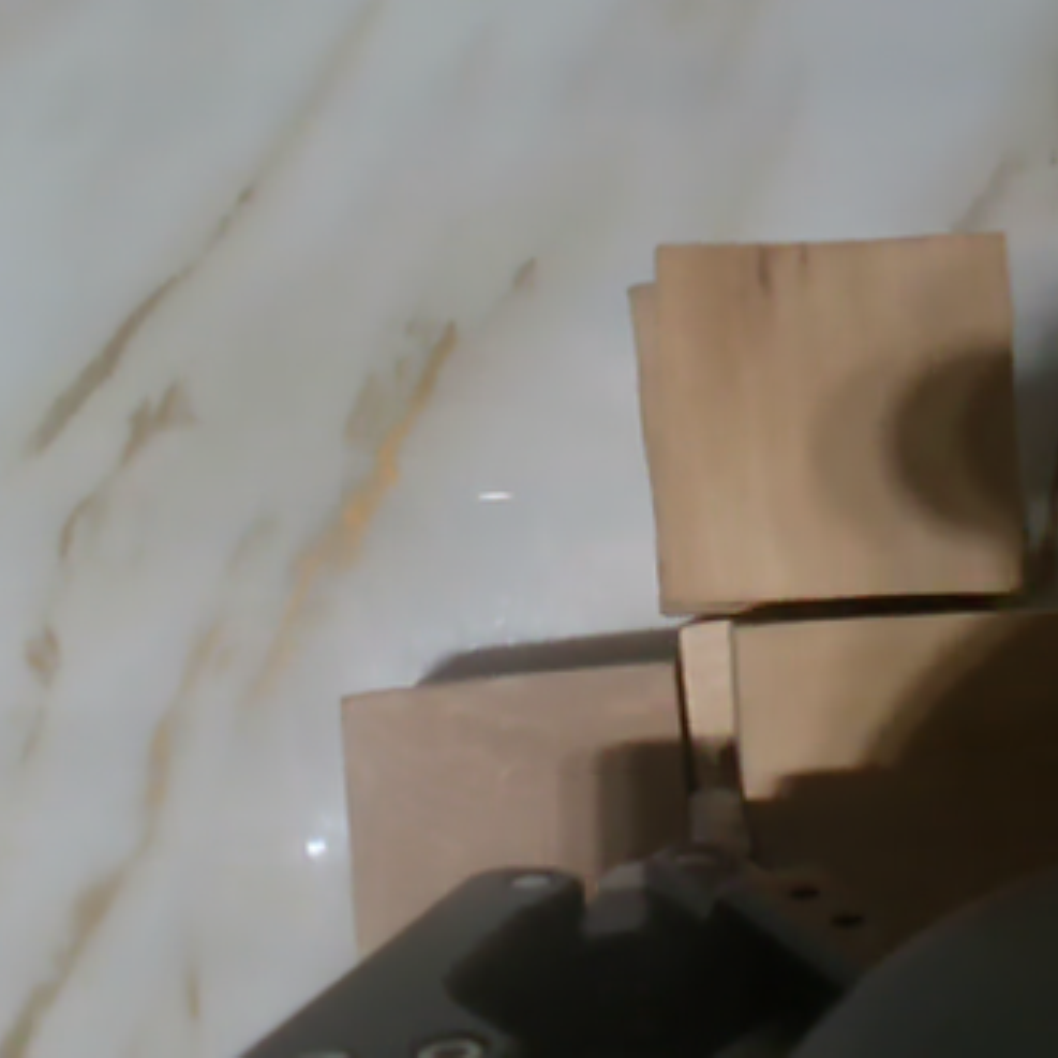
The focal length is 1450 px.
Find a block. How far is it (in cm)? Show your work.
Position in the image: (824, 348)
Edge pixels: (816, 245), (842, 595)
Size in pixels = sqrt((842 - 816)^2 + (595 - 245)^2) = 351 px
Physical size: about 4.8 cm
Depth = focal length * physical size / size in pixels = 1450 * 4.8 / 351 = 19.8 cm
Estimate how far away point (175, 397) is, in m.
0.312
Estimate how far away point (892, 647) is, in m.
0.197
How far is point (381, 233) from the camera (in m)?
0.314
